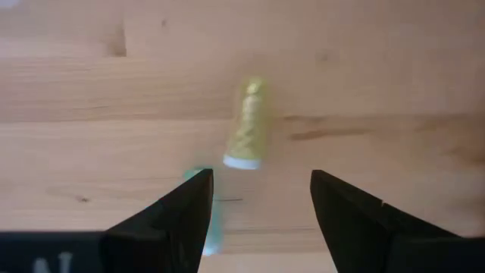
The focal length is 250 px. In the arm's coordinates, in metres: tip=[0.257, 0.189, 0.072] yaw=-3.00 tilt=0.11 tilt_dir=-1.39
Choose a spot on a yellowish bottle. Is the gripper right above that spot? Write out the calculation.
Yellowish bottle: pixel (248, 124)
Spot straight below the gripper: (256, 135)
Error right in the image ≈ -0.006 m
Error up in the image ≈ 0.008 m
Image right, in the arm's axes = (cos(yaw), sin(yaw)) = (cos(-3.00), sin(-3.00)) = (-0.990, -0.141)
Image up, in the arm's axes = (-sin(yaw), cos(yaw)) = (0.141, -0.990)
Move = error right · image right + error up · image up = -0.006 · (-0.990, -0.141) + 0.008 · (0.141, -0.990) = (0.007, -0.007) m
New position = tip + move = (0.257, 0.189) + (0.007, -0.007) = (0.264, 0.182) m
Length of the move = √(0.007² + (-0.007)²) = 0.010 m
Lined up (within 0.02 m)? 0.010 < 0.02, so yes
